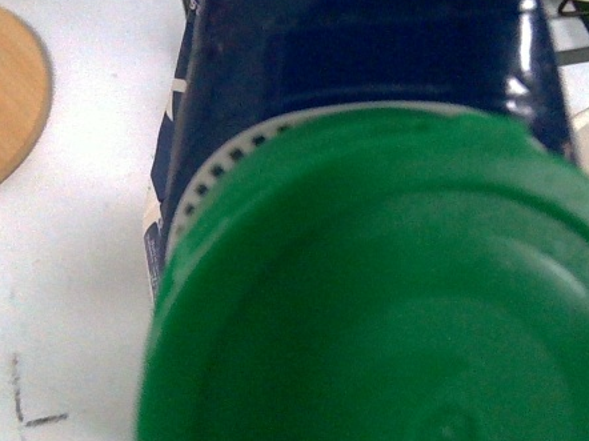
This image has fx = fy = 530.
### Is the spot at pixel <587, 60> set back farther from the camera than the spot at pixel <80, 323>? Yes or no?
Yes

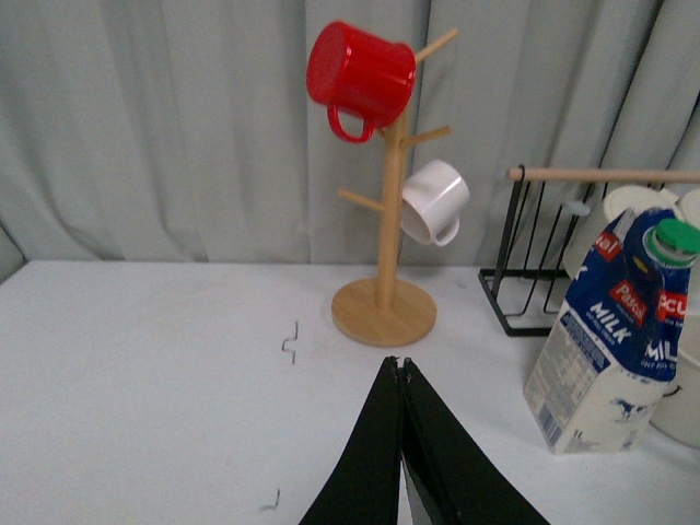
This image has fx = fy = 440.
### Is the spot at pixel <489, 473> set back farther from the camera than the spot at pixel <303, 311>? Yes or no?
No

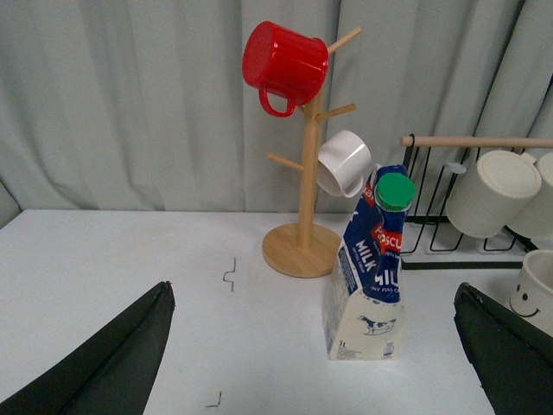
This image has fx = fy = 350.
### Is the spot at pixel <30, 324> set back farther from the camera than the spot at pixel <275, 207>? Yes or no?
No

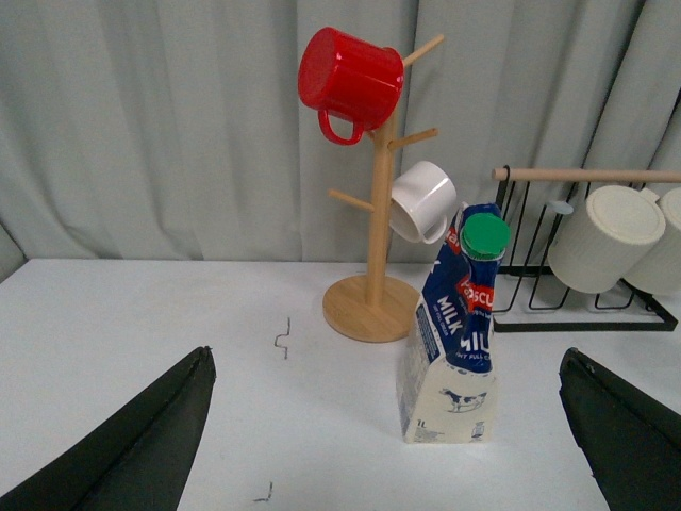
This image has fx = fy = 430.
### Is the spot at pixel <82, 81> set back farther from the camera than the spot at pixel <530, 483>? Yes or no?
Yes

